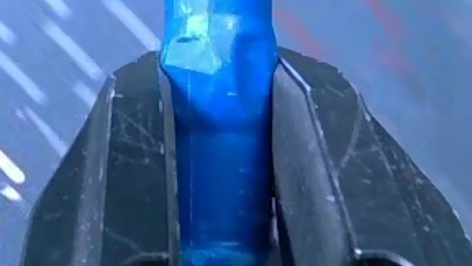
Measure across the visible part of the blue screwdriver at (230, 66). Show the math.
Real size ≈ 1.6 cm
Edge pixels: (163, 66), (274, 66)
Size in the image = 274 − 163 = 111 px
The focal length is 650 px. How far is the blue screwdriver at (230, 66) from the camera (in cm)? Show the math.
Distance from the camera = focal length × real size / size in the image = 650 × 1.6 / 111 = 9.4 cm
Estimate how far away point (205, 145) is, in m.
0.087
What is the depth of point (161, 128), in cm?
7.7
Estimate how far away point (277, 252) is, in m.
0.089
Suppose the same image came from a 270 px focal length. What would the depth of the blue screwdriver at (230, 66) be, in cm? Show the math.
Distance from the camera = focal length × real size / size in the image = 270 × 1.6 / 111 = 3.9 cm
